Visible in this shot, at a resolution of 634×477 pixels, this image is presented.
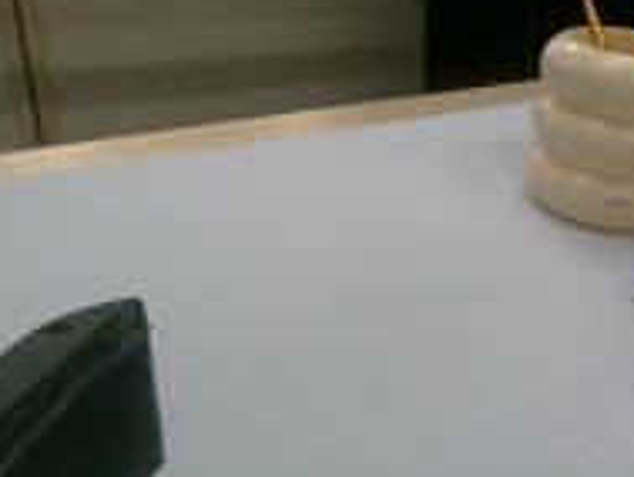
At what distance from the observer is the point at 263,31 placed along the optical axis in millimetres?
1698

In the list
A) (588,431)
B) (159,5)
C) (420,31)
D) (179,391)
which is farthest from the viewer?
(420,31)

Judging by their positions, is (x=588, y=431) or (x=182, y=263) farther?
(x=182, y=263)

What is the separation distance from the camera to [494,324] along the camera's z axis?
1.020 feet

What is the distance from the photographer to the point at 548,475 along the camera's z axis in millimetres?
230

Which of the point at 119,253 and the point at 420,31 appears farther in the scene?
the point at 420,31

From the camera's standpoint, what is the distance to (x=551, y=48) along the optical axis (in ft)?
1.27

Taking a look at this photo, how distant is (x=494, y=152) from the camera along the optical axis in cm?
50.3

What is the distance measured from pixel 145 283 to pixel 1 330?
6.0cm

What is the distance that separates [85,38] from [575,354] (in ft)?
4.66

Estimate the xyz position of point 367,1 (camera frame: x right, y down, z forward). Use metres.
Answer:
(0.128, -0.575, 1.800)

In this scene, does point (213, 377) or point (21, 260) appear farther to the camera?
point (21, 260)

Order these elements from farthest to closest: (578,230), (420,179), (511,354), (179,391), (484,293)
1. (420,179)
2. (578,230)
3. (484,293)
4. (511,354)
5. (179,391)

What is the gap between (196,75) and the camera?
166.1 centimetres

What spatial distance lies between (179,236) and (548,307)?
7.29 inches

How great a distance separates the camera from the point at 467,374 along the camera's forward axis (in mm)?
280

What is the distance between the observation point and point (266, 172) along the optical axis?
0.46 meters

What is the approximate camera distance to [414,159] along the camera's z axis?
48.5 cm

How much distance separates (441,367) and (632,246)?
164 millimetres

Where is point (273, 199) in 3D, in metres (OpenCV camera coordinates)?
(-0.023, -0.022, 0.423)

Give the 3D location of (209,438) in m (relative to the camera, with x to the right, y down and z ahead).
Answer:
(-0.035, 0.067, 0.249)

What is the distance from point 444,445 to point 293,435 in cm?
5.2

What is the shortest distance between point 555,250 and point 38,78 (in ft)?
4.41
